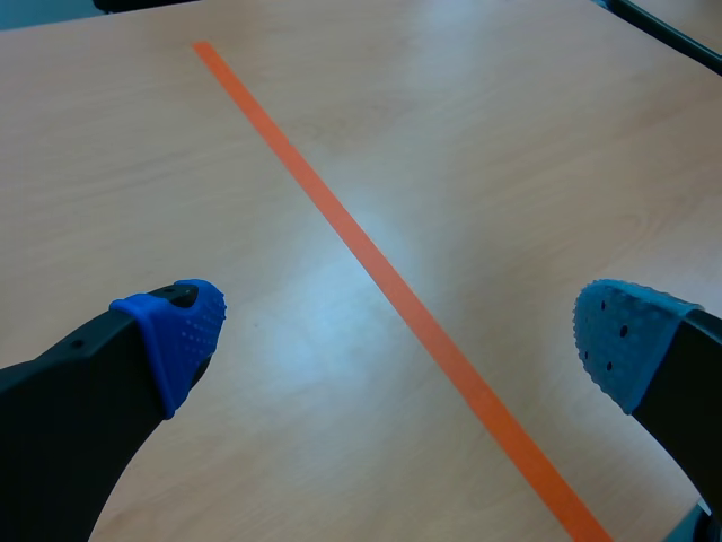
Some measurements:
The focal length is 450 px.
Identify the one closer to the camera: pixel (245, 235) or pixel (485, 472).
Pixel (485, 472).
Identify the one closer to the camera: pixel (540, 173) or pixel (464, 37).
Pixel (540, 173).
Identify the one closer to the camera: pixel (575, 356) or pixel (668, 311).
Pixel (668, 311).
Give me the depth of pixel (260, 300).
~30.4cm.
How far is pixel (668, 311) to pixel (464, 37)?
~53.5cm.
Report the point-to-point distance between pixel (485, 472) and pixel (575, 356).
~10.8cm.
What's the as-the-crow-flies distance from pixel (260, 300) to pixel (245, 235)?
~5.8cm.
